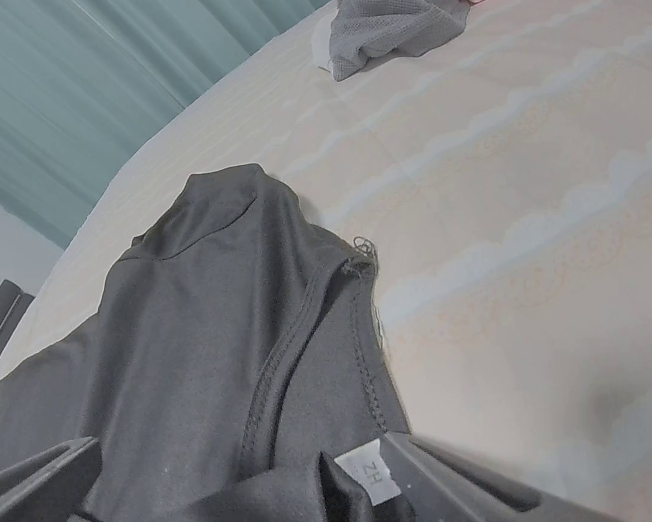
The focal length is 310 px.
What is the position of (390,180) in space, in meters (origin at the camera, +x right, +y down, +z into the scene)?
(0.037, -0.045, 0.177)

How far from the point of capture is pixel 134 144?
4.858ft

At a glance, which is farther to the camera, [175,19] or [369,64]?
[175,19]

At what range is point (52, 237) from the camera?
72.52 inches

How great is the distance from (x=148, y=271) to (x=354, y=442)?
0.213m

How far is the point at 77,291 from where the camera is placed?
1.268 feet

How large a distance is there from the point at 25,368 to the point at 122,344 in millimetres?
313

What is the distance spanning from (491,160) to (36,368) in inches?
20.28

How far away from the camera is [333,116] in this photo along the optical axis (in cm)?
26.6

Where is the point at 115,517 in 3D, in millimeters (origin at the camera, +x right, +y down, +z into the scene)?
(-100, 134, 103)

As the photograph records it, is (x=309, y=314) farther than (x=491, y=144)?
No

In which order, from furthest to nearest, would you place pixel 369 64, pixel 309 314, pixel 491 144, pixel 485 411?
pixel 369 64, pixel 491 144, pixel 309 314, pixel 485 411

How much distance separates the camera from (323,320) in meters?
0.132

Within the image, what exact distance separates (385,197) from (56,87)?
195.6 centimetres

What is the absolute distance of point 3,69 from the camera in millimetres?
950

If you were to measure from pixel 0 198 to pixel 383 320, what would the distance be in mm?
2759

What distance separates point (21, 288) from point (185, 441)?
8.247ft

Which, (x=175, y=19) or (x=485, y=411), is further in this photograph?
(x=175, y=19)

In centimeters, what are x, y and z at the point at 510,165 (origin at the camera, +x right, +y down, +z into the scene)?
(8.9, -4.5, 14.2)

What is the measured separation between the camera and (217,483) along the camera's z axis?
102 mm

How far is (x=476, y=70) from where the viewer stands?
0.670 feet

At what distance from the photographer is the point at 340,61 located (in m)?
0.302

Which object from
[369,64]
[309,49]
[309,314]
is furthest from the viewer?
[309,49]
